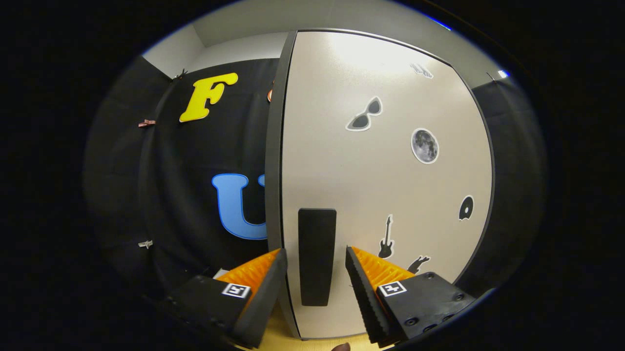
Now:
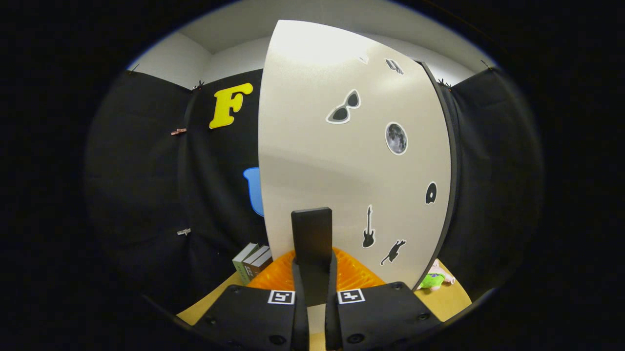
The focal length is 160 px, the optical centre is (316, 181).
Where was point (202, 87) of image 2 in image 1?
[184, 76]
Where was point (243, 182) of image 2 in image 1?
[211, 191]
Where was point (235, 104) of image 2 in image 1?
[213, 94]
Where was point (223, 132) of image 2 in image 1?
[194, 127]
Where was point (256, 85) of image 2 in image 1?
[242, 76]
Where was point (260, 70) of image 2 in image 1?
[250, 61]
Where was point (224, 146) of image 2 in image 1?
[193, 144]
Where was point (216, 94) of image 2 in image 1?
[195, 83]
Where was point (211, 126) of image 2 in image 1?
[181, 118]
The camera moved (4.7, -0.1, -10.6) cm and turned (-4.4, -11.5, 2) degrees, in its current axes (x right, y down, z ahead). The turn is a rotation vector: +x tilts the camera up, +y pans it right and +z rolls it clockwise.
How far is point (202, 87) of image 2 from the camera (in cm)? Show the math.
Same point in image 1: (184, 76)
Lens distortion: too large to triangulate
Estimated depth ≈ 71.8 cm
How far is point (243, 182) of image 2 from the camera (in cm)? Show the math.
Same point in image 1: (211, 191)
Lens distortion: too large to triangulate
Estimated depth ≈ 74.1 cm
